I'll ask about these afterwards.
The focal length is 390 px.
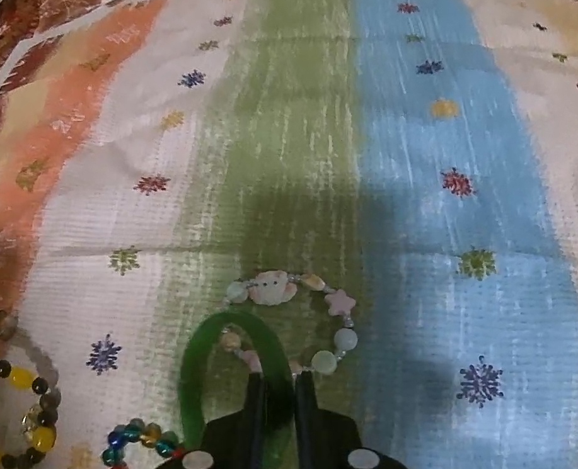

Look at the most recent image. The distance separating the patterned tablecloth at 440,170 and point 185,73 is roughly 23 centimetres.
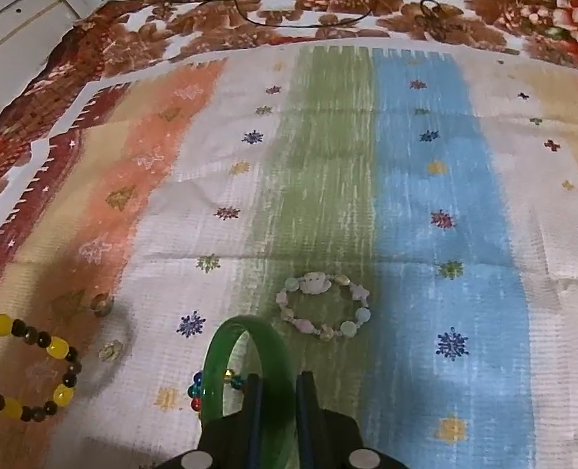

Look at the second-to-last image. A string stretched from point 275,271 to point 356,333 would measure 5 centimetres.
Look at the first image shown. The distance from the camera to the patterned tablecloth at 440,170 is 22 centimetres.
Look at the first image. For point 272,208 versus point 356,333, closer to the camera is point 356,333.
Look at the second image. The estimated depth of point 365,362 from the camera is 24 centimetres.
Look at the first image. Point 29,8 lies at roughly 57 centimetres from the camera.
